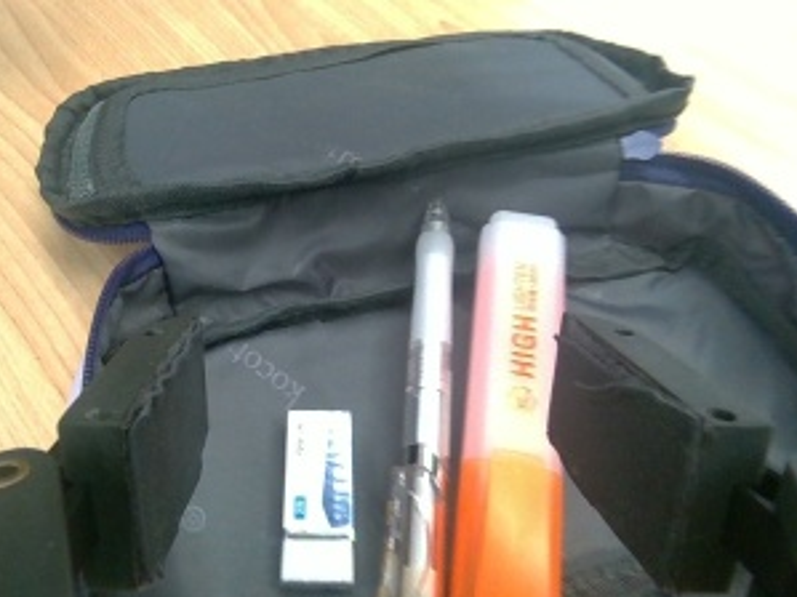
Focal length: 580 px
Edge to edge, the small white eraser near (315, 558) spans 1.7cm.
The physical length of the small white eraser near (315, 558) comes to roughly 4.2cm.
Measured point to point, the small white eraser near (315, 558) and the orange highlighter near (505, 569) are 4.4cm apart.
The orange highlighter is at a depth of 12.7cm.
